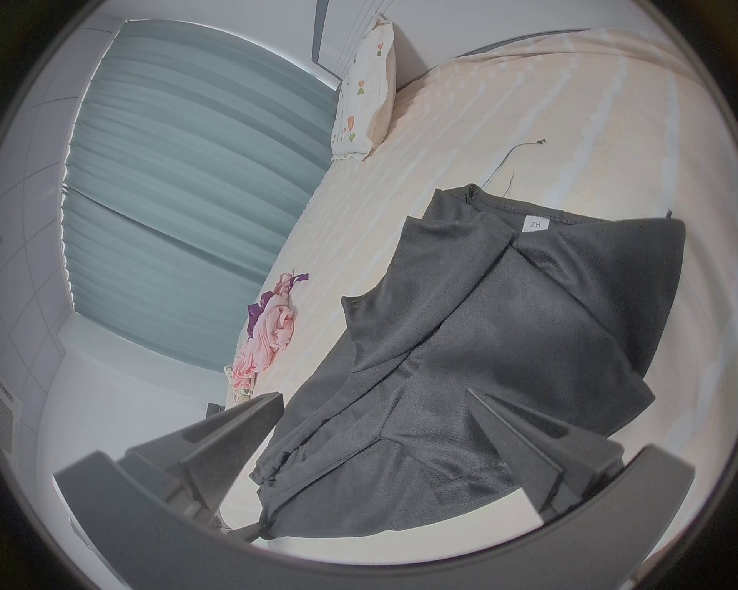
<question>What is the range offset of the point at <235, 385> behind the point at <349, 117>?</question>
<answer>0.083 metres</answer>
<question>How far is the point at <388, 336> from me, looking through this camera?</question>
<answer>0.182 metres</answer>
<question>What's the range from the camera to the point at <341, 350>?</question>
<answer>0.234 metres</answer>
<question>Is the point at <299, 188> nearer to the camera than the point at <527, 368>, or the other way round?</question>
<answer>the point at <527, 368></answer>
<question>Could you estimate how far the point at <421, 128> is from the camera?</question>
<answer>0.314 metres</answer>
